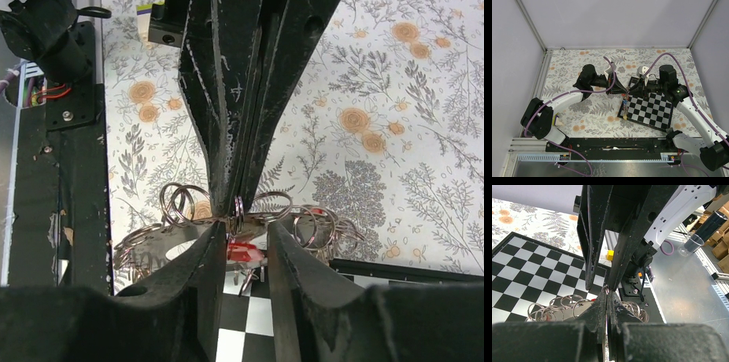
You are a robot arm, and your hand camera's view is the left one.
[request] Estimate how far the point at (52, 264) lies from the point at (318, 279) in the physical scene.
1. 40.7 centimeters
2. 17.2 centimeters
3. 26.5 centimeters
[reply] 1
[request] Distance of the point at (228, 322) from the lens?
1. 13.6 centimeters
2. 8.5 centimeters
3. 21.7 centimeters
4. 34.7 centimeters
[reply] 4
[request] Which is the far one, the point at (354, 183) or the point at (318, 279)?
1. the point at (318, 279)
2. the point at (354, 183)
[reply] 2
[request] I'm trying to tell which is farther from the camera, the point at (235, 30) or the point at (52, 264).
1. the point at (235, 30)
2. the point at (52, 264)
[reply] 2
